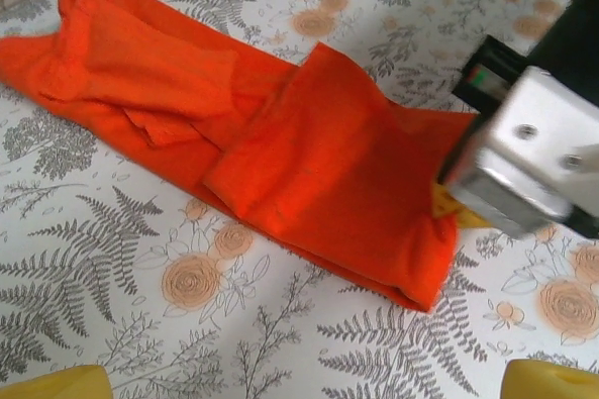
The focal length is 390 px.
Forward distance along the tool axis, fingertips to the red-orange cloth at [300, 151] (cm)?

Still 22.4 cm.

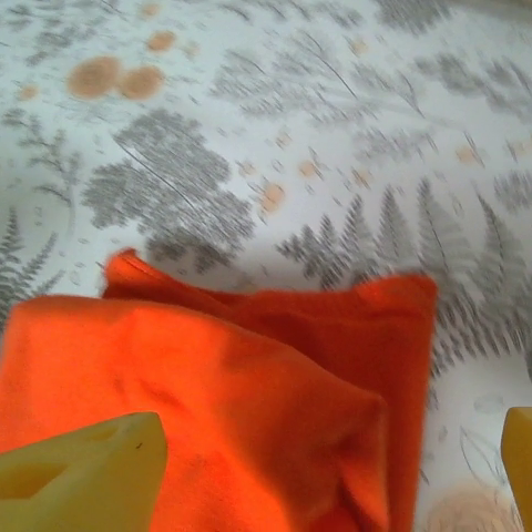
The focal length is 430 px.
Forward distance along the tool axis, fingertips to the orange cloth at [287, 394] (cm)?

Still 4.1 cm.

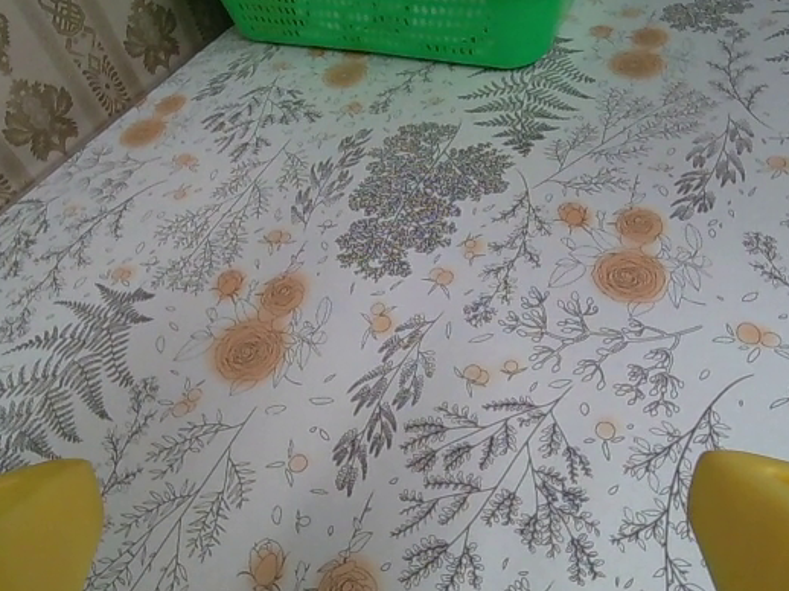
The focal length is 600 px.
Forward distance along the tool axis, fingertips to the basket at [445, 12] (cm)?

Still 41.2 cm.

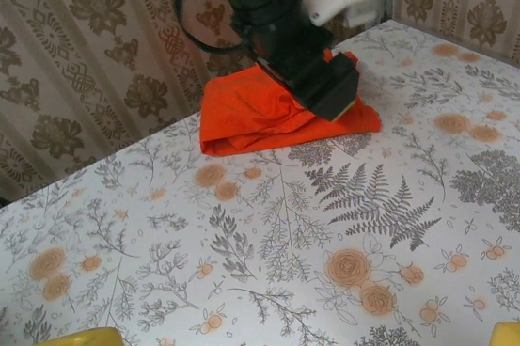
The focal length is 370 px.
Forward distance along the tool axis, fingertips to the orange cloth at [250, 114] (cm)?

Still 39.7 cm.

